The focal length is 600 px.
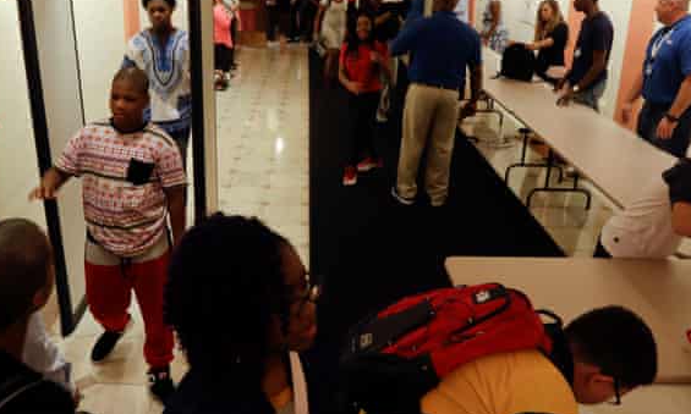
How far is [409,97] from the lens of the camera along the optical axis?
4.37 m

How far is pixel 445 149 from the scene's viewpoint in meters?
4.51

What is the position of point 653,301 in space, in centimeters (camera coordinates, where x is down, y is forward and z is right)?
(33, 213, 109)

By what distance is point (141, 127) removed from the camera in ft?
7.60

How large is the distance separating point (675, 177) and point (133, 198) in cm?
206

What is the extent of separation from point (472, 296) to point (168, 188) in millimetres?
1421

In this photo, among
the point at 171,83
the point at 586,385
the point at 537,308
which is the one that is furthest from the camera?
the point at 171,83

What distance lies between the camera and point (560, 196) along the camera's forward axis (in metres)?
5.04

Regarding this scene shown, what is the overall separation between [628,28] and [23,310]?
21.4 ft

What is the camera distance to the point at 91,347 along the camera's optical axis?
3010mm

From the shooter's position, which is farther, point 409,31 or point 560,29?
point 560,29

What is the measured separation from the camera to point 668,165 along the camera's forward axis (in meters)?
3.39

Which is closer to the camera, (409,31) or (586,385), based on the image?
(586,385)

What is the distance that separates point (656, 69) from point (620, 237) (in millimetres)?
2103

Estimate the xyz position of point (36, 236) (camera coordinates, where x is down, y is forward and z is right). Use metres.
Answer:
(0.06, 1.33, -0.68)

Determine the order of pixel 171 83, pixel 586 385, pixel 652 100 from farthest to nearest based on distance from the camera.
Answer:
1. pixel 652 100
2. pixel 171 83
3. pixel 586 385

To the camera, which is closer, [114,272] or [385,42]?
[114,272]

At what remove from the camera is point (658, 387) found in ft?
5.72

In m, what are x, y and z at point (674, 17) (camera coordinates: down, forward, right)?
(-1.27, 3.86, 2.20)

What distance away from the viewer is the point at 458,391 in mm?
1231

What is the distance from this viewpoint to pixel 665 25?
3.98 meters

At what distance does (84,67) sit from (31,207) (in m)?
1.38

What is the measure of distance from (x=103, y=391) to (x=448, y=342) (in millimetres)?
1998
